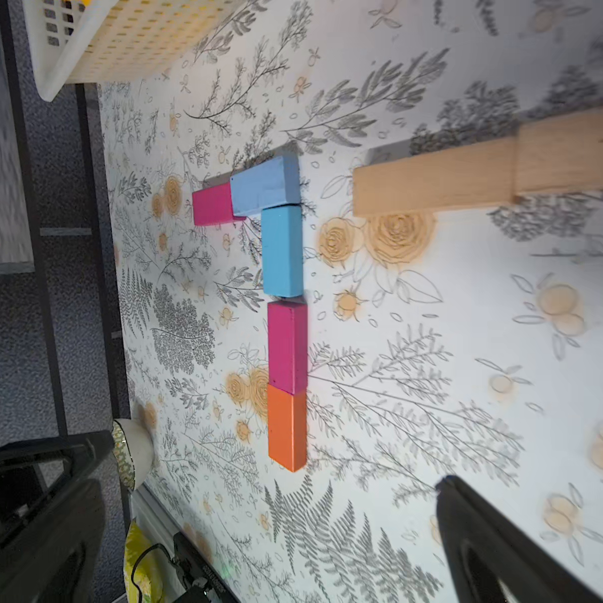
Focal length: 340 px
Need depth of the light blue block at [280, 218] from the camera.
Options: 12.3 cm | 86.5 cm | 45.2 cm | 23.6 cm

23.6 cm

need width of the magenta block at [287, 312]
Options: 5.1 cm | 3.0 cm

3.0 cm

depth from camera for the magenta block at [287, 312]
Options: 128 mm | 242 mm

242 mm

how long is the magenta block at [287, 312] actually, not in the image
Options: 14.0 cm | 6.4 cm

6.4 cm

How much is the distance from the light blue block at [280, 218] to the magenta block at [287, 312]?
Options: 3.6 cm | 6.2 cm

6.2 cm

